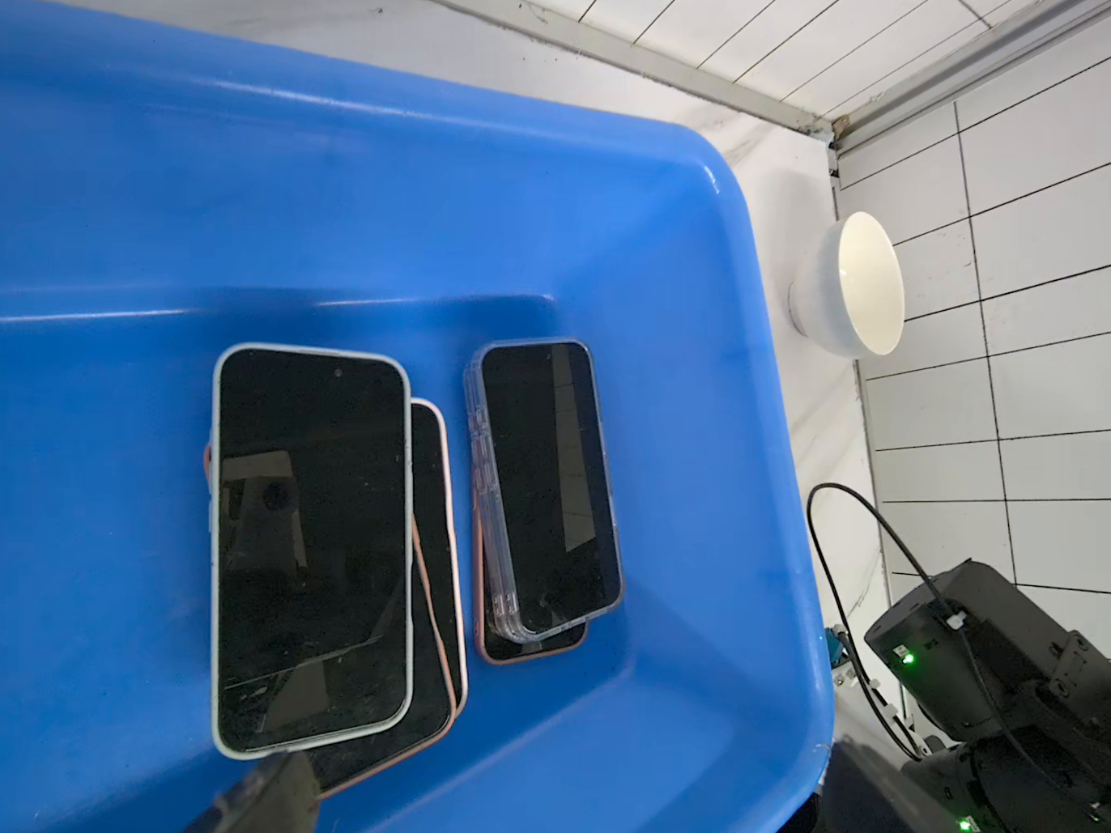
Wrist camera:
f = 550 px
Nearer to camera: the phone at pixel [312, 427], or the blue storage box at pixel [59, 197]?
The blue storage box sits closer.

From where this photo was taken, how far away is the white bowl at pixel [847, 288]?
It's 48.5 cm away.

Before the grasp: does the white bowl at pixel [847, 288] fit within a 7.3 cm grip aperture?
nope

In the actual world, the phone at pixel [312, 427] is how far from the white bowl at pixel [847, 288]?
46.4 cm

